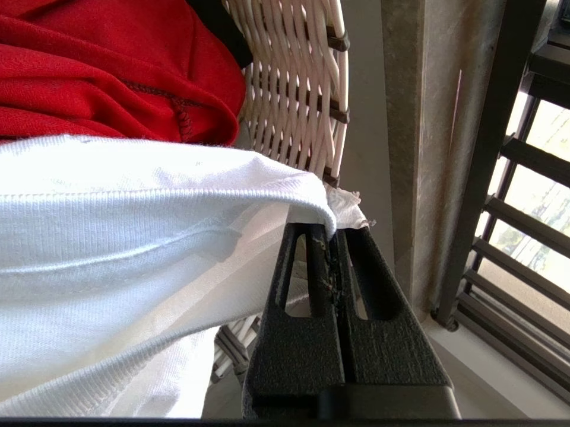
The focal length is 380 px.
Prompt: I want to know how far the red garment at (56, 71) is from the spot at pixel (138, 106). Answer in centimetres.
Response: It's about 3.4 cm.

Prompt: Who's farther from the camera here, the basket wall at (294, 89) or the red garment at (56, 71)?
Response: Looks like the basket wall.

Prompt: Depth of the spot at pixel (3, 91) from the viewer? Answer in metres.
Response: It's roughly 0.109 m from the lens.

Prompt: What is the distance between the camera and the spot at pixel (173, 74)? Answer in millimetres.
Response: It's about 157 mm away.

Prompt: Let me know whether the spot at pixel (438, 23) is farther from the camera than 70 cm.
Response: No.

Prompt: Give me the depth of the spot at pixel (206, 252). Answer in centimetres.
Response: Roughly 13.7 cm.

